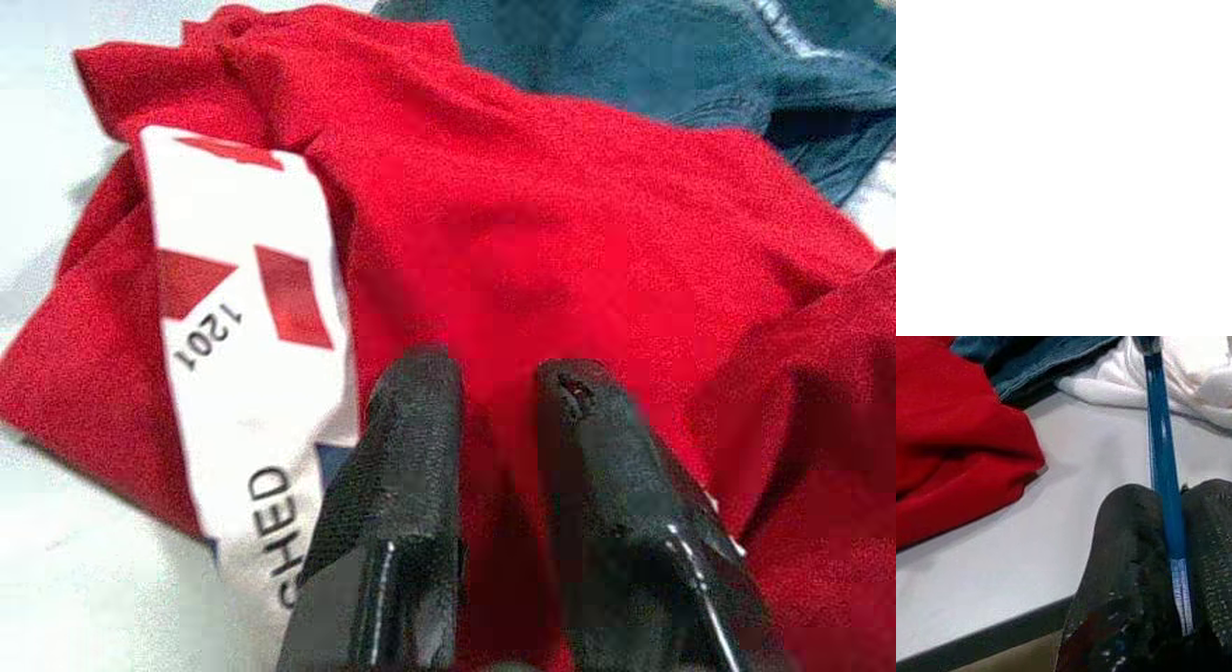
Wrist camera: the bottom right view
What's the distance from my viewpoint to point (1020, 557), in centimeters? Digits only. 21.5
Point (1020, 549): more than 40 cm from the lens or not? No
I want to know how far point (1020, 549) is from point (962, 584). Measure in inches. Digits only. 1.1
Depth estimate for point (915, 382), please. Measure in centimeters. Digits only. 29.9
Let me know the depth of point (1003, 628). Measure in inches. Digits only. 7.6
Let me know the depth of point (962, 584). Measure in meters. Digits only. 0.217
